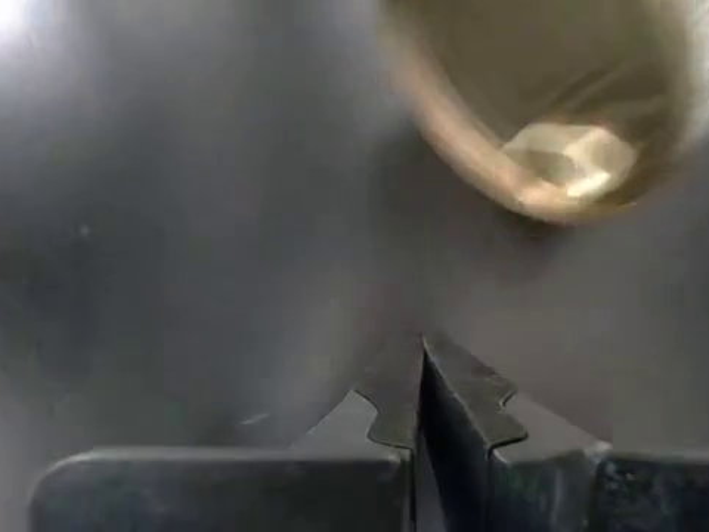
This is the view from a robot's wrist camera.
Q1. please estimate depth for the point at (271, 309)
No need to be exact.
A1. 14 centimeters.

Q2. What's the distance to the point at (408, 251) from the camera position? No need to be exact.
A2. 14 centimeters.

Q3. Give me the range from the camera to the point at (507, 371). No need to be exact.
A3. 13 centimeters.

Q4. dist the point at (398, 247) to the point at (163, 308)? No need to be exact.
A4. 7 centimeters.

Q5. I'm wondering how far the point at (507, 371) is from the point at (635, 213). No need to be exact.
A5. 6 centimeters.

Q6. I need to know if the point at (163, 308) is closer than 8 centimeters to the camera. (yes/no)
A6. No.

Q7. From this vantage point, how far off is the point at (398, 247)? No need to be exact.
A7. 14 centimeters.

